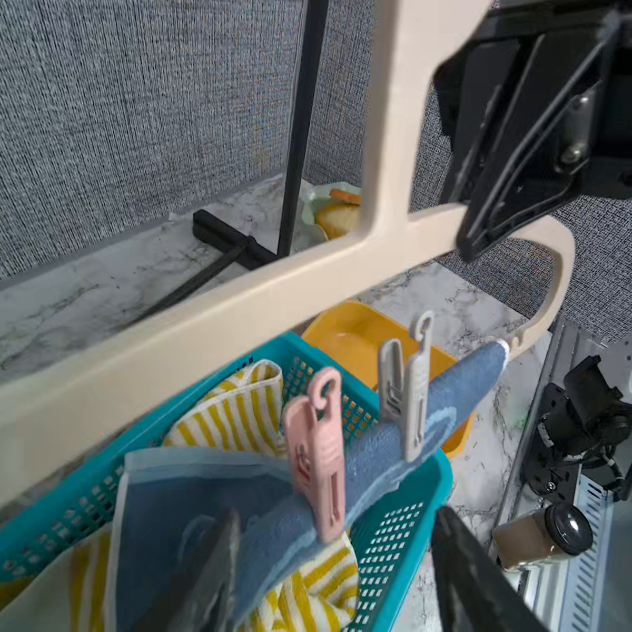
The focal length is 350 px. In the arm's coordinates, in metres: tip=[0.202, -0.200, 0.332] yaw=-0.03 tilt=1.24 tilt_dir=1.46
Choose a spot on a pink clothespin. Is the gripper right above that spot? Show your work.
Pink clothespin: pixel (314, 437)
Where the gripper would land: (300, 567)
Error right in the image ≈ -0.003 m
Error up in the image ≈ 0.028 m
Image right, in the arm's axes = (cos(yaw), sin(yaw)) = (cos(-0.03), sin(-0.03)) = (1.000, -0.030)
Image up, in the arm's axes = (-sin(yaw), cos(yaw)) = (0.030, 1.000)
Move = error right × image right + error up × image up = -0.003 × (1.000, -0.030) + 0.028 × (0.030, 1.000) = (-0.002, 0.028) m
Target = tip + move = (0.202, -0.200) + (-0.002, 0.028) = (0.200, -0.172) m
Length of the move = √((-0.002)² + 0.028²) = 0.028 m
Lined up (within 0.02 m)? 0.028 ≥ 0.02, so no
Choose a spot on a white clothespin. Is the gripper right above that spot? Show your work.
White clothespin: pixel (402, 383)
Where the gripper would land: (300, 567)
Error right in the image ≈ 0.039 m
Error up in the image ≈ 0.064 m
Image right, in the arm's axes = (cos(yaw), sin(yaw)) = (cos(-0.03), sin(-0.03)) = (1.000, -0.030)
Image up, in the arm's axes = (-sin(yaw), cos(yaw)) = (0.030, 1.000)
Move = error right × image right + error up × image up = 0.039 × (1.000, -0.030) + 0.064 × (0.030, 1.000) = (0.041, 0.063) m
Target = tip + move = (0.202, -0.200) + (0.041, 0.063) = (0.243, -0.137) m
Length of the move = √(0.041² + 0.063²) = 0.075 m
Lined up (within 0.02 m)? 0.075 ≥ 0.02, so no
